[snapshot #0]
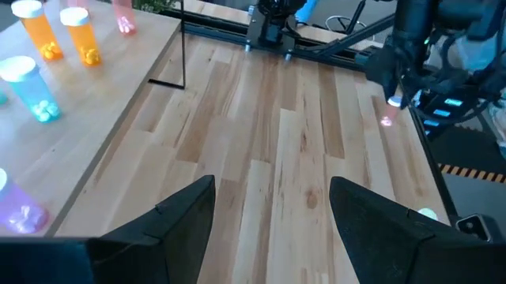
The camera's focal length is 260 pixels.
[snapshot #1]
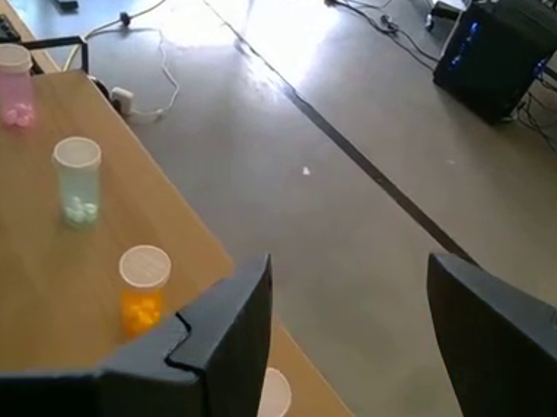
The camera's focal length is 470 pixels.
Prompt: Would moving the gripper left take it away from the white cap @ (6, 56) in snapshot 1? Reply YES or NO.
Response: NO.

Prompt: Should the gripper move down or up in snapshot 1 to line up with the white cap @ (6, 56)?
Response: up

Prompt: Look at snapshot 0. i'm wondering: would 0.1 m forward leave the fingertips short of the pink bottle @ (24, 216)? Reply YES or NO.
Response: NO.

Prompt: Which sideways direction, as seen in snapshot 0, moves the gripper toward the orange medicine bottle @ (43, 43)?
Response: left

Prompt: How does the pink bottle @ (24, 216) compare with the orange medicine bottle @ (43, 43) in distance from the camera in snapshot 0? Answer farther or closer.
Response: closer

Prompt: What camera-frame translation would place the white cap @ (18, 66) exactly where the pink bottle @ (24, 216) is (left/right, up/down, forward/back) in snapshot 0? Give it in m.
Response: right 0.033, then down 0.121, then back 0.032

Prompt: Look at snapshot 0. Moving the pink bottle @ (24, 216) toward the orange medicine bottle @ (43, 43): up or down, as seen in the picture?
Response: up

